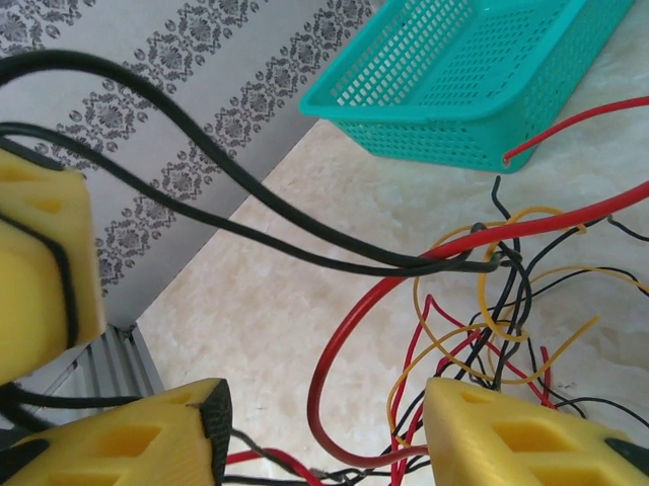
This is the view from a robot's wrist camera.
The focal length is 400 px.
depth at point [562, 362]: 0.25 m
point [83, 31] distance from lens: 0.50 m
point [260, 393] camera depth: 0.37 m
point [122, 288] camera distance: 0.62 m
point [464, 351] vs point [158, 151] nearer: Point [464, 351]
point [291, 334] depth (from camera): 0.39 m
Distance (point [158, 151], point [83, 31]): 0.17 m
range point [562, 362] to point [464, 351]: 0.06 m
